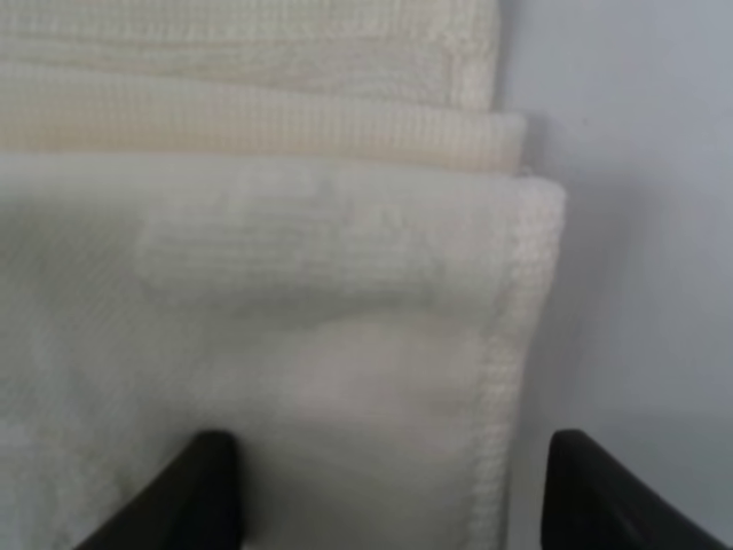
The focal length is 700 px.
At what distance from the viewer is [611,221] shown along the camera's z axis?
0.12 metres

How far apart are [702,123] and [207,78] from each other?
0.08m

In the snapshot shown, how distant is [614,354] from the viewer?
0.13 metres

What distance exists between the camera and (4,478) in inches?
4.50

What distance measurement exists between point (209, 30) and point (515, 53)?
0.152 ft

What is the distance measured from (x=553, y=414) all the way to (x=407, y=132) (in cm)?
6.0

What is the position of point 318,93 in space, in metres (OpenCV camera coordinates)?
(-0.008, -0.028, 0.107)

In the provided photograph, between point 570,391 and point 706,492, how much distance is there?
0.04 metres

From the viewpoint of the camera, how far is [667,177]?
0.380 ft

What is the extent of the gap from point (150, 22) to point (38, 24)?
0.052 ft

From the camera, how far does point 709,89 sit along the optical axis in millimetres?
112

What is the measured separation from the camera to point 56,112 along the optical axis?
10.4cm

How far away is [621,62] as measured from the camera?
10.9 cm

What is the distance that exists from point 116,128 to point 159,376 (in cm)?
3.8

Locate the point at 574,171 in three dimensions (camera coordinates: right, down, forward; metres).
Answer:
(0.034, -0.017, 0.114)

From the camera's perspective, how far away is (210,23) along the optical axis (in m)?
0.10

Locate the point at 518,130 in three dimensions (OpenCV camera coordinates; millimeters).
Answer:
(23, -23, 108)

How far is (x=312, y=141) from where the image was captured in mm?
108
